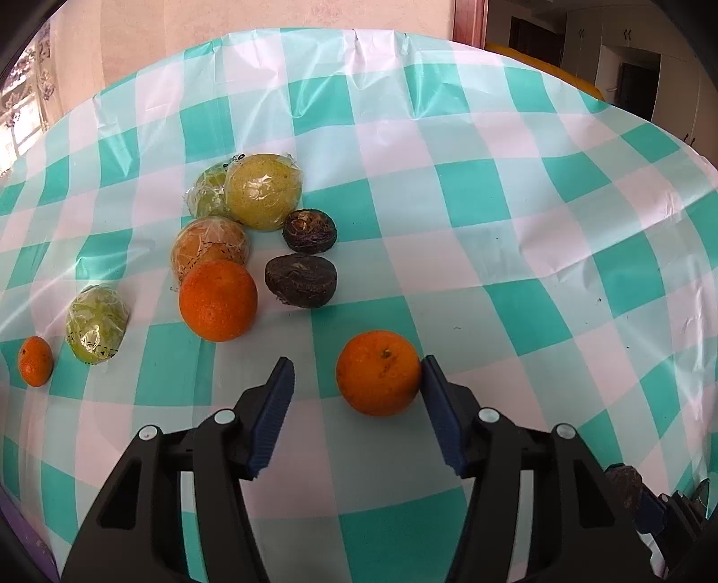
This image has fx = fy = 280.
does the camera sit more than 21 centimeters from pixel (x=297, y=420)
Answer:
No.
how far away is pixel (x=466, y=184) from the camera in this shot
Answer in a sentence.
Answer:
It's roughly 20.2 centimeters from the lens.
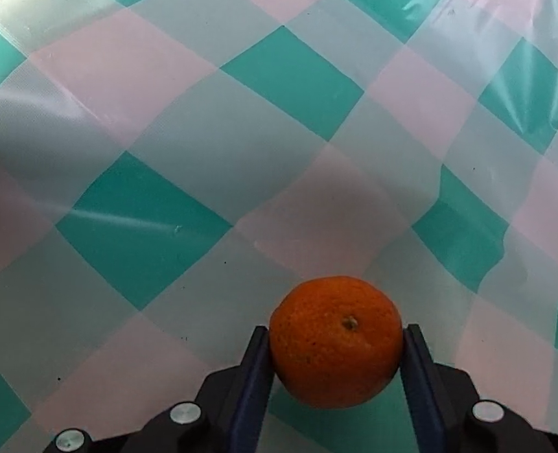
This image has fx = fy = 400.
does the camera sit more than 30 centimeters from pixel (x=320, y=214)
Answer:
No.
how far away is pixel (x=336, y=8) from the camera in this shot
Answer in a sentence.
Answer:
It's roughly 20.8 centimeters from the lens.
